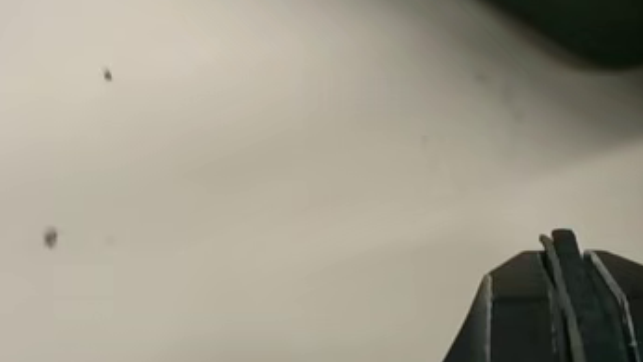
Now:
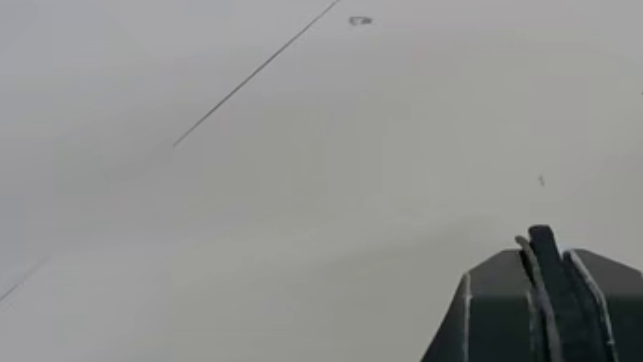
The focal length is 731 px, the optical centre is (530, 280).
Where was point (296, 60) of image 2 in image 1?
out of view
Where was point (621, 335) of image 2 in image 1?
on the gripper
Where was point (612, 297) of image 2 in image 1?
on the gripper
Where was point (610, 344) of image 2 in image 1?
on the gripper
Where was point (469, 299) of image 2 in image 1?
on the gripper
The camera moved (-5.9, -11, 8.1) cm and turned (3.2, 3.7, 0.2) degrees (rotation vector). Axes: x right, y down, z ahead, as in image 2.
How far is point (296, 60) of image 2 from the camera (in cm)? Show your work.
In image 1: out of view, so can't triangulate
Estimated depth ≈ 15.2 cm
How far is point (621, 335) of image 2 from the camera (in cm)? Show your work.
In image 1: it moves with the camera, so can't triangulate
Estimated depth ≈ 6.7 cm
